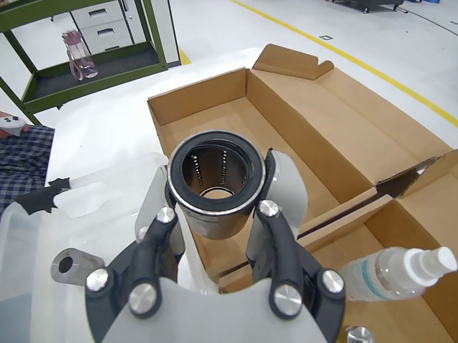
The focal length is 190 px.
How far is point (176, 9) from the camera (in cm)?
306.6
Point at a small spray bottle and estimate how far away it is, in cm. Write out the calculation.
Position in the image: (393, 273)
Edges: (394, 246), (403, 300)
Apparent size = sqrt((403 - 394)^2 + (300 - 246)^2) = 55 px
True size: about 4.0 cm
Distance from the camera = focal length * true size / apparent size = 190 * 4.0 / 55 = 13.8 cm
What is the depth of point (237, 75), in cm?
39.6
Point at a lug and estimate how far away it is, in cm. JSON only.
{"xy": [72, 265], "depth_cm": 22.4}
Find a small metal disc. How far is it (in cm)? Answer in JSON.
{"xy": [360, 341], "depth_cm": 15.1}
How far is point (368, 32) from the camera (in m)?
2.16
